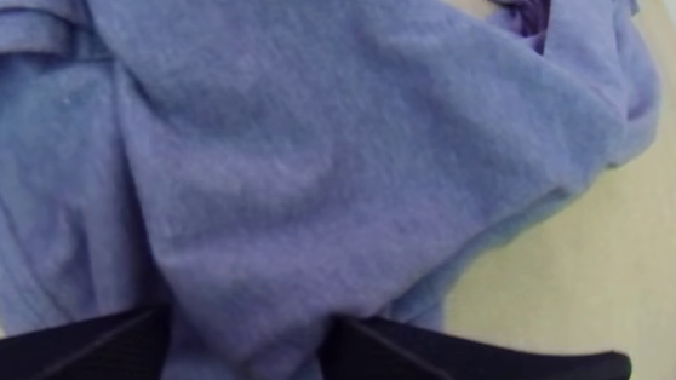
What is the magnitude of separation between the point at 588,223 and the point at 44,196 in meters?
0.28

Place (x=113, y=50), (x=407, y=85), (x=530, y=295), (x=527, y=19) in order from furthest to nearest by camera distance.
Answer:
(x=527, y=19) → (x=530, y=295) → (x=407, y=85) → (x=113, y=50)

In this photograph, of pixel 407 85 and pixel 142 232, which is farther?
pixel 407 85

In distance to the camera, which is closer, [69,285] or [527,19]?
[69,285]

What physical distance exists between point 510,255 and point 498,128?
85 mm

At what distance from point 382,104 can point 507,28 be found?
0.14m

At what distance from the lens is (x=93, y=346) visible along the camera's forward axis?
0.06 metres

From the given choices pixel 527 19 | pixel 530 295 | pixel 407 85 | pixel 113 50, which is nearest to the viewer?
pixel 113 50

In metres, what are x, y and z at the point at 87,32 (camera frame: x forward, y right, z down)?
(0.100, -0.070, -0.048)

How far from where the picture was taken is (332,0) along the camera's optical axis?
0.12m

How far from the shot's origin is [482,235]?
13.8 centimetres

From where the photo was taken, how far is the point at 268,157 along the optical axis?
11.1 centimetres

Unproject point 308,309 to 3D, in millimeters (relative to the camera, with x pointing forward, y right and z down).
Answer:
(104, -7, 31)

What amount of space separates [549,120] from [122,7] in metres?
0.14

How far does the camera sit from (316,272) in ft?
0.36

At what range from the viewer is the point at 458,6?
0.670ft

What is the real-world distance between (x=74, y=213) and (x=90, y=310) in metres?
0.03

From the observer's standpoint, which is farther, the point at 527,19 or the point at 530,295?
the point at 527,19

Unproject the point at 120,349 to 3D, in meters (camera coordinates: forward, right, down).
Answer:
(0.066, -0.039, 0.030)

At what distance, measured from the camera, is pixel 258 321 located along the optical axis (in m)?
0.10

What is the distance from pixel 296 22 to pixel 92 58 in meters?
0.06

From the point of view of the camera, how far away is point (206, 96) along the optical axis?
10.5 centimetres

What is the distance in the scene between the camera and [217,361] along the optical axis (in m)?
0.11
